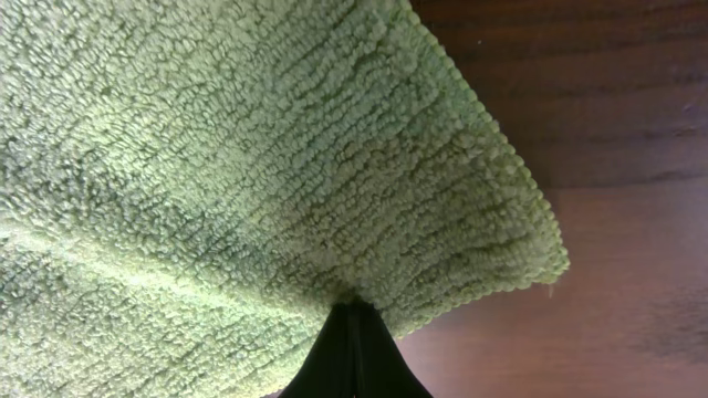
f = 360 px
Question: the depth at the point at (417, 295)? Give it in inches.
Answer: 3.4

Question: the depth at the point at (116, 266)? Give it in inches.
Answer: 3.5

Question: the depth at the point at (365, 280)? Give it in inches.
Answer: 3.3

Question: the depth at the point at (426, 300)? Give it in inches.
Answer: 3.4

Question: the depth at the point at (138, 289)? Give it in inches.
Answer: 3.6

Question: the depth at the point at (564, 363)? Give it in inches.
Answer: 3.8

